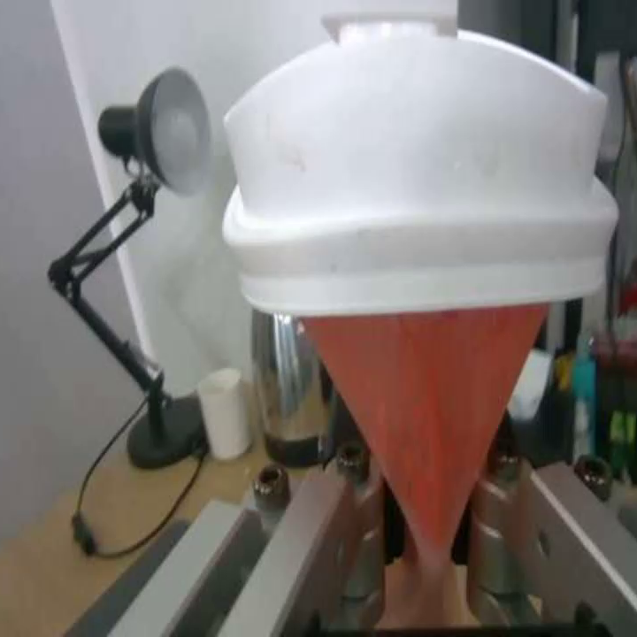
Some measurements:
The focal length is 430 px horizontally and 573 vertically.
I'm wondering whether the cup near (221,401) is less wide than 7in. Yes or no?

yes

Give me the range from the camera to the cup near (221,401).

Its depth is about 665mm.

